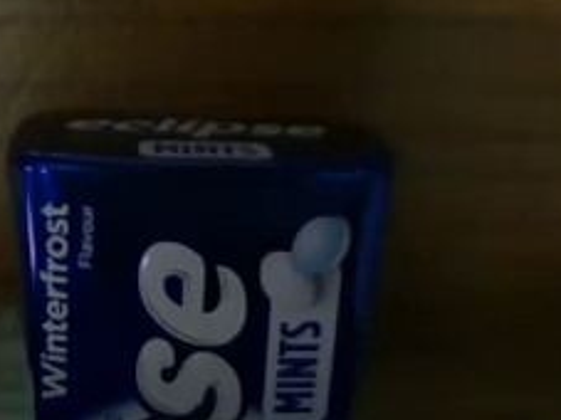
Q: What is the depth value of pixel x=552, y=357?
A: Around 12 cm
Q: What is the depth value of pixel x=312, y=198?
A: Around 8 cm
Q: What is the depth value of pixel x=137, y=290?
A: Around 8 cm
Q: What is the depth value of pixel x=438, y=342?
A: Around 12 cm
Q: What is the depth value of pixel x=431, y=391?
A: Around 12 cm
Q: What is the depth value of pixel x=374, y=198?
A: Around 9 cm
